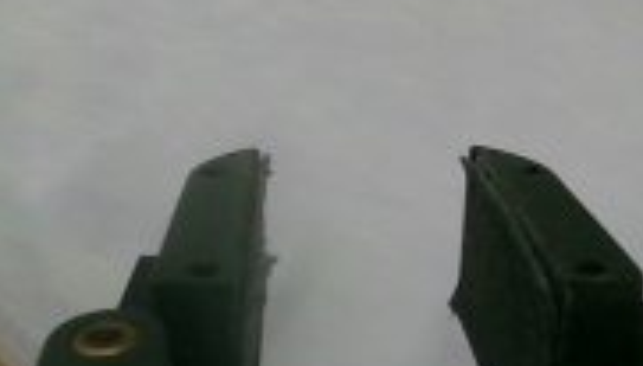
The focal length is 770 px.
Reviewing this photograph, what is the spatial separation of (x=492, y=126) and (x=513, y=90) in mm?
16

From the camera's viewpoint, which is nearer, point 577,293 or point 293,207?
point 577,293

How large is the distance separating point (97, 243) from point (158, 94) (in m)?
0.040

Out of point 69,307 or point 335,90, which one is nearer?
point 69,307

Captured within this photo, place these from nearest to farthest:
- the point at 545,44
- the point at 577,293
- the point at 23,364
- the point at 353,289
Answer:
the point at 577,293, the point at 23,364, the point at 353,289, the point at 545,44

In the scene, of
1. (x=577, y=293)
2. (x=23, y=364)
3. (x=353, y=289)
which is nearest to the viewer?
(x=577, y=293)

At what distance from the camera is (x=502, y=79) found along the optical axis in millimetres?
207

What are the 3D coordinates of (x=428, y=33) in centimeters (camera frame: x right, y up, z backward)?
(2.9, 4.0, -20.8)

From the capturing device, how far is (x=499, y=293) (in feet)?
0.287

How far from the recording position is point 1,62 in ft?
0.535

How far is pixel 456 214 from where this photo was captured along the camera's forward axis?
178mm

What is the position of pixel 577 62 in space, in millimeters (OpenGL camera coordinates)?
(72, 34, -220)

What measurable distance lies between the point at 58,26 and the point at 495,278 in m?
0.125

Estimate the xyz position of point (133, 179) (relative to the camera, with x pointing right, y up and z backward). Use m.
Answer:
(-0.039, 0.001, -0.158)

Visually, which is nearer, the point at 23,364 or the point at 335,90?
the point at 23,364

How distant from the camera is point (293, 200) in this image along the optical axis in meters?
0.166

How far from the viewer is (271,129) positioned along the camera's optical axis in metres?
0.175

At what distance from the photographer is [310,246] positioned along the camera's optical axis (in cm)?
16.2

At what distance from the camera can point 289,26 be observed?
19.4 cm

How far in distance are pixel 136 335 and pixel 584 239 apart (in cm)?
4.5

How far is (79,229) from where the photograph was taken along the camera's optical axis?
0.148m

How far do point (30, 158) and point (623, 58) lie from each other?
168mm
